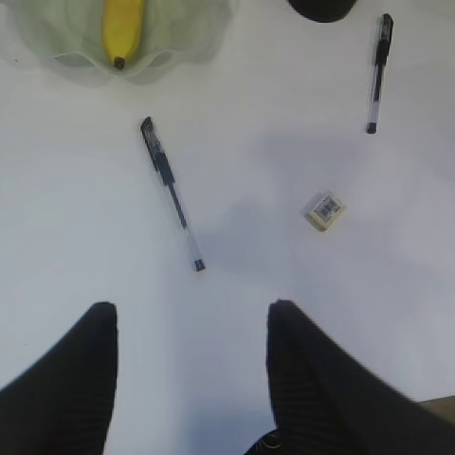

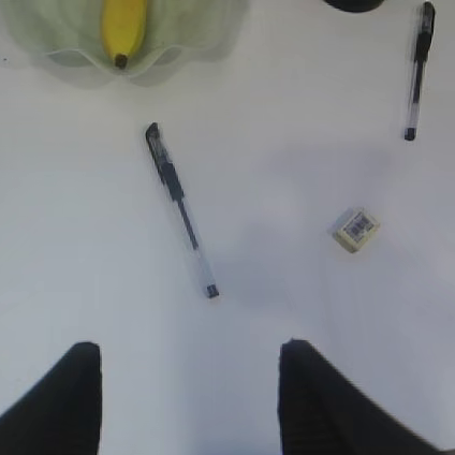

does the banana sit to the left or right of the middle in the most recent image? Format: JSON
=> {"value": "left"}
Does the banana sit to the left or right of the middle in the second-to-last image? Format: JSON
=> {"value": "left"}
